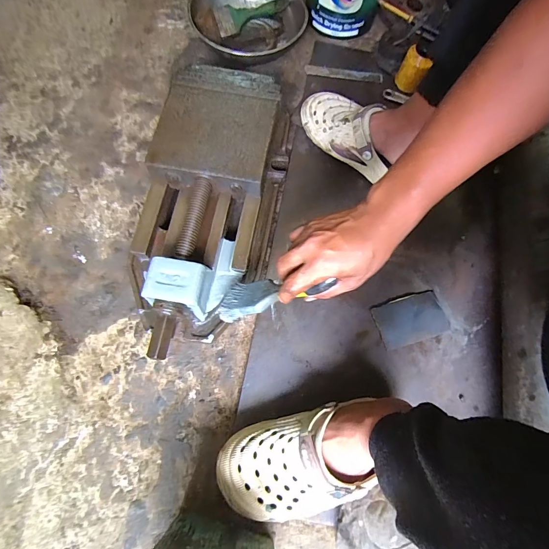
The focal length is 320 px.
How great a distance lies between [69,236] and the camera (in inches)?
22.95

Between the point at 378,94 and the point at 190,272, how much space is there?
0.563m

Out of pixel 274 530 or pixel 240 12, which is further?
pixel 240 12

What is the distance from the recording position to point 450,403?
0.502 meters

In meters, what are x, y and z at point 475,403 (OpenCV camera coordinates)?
(0.316, 0.203, 0.503)

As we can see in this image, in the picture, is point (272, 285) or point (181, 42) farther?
point (181, 42)

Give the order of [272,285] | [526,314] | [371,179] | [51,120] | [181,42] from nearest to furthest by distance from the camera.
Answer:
[272,285], [526,314], [371,179], [51,120], [181,42]

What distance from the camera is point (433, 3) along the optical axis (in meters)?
0.752

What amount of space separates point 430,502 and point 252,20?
0.904 m

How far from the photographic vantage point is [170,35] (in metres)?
0.741

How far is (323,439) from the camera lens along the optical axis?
0.405m

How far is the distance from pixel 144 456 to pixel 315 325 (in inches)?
12.70

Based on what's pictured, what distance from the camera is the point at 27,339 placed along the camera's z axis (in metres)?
0.505

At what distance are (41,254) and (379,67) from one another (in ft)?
2.583

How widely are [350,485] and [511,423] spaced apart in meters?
0.243

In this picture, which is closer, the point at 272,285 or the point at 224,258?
the point at 272,285

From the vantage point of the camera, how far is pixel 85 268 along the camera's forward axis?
0.566 metres

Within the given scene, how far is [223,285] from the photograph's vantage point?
0.501 meters

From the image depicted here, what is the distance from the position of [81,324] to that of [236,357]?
0.861 feet

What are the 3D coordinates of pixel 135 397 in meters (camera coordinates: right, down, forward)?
(-0.216, 0.191, 0.505)

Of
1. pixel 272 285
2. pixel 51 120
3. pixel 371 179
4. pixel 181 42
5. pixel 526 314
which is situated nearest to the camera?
pixel 272 285

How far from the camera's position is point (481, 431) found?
22.8cm

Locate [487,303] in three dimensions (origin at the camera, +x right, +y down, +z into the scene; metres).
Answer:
(0.369, 0.050, 0.552)
